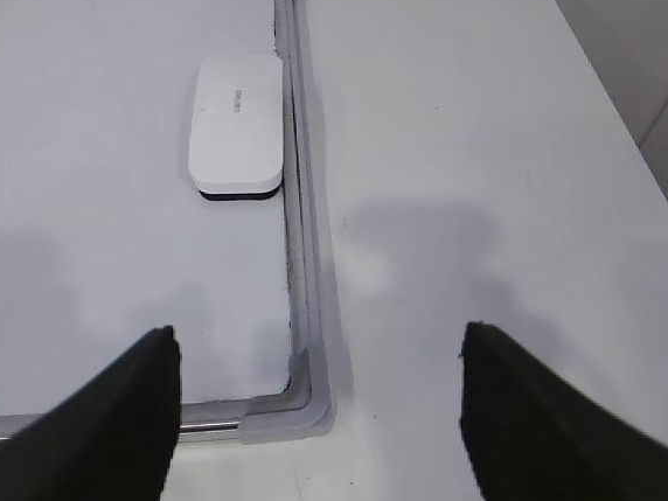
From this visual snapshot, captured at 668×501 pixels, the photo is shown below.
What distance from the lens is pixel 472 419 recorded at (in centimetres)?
11.4

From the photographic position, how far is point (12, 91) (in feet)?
1.453

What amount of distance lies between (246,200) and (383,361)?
0.466ft

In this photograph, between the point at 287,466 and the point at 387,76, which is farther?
the point at 387,76

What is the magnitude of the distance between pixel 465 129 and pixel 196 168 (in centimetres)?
21.0

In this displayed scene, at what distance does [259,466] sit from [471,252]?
0.186m

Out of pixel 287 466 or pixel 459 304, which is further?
pixel 459 304

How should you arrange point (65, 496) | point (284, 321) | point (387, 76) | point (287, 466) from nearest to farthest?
point (65, 496) < point (287, 466) < point (284, 321) < point (387, 76)

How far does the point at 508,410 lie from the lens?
0.317 feet

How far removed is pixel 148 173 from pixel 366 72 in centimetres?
20.1

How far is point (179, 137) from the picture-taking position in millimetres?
420

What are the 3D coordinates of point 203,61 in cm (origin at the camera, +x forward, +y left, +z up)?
(42.7, 9.8, 14.2)

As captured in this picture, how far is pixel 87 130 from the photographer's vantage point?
1.378ft

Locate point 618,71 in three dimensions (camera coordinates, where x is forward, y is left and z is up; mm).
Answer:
(658, -322, 203)

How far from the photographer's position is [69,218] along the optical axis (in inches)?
14.62

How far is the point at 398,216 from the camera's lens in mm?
391

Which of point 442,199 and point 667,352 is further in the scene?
point 442,199

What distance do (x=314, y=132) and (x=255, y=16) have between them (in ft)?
0.503

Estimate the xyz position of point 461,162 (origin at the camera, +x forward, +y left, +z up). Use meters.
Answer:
(0.423, -0.094, 0.065)

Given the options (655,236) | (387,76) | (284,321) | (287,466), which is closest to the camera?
(287,466)

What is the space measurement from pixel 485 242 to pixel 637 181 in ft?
0.431

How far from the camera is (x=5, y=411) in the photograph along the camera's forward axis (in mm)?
296

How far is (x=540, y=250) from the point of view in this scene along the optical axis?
1.243ft
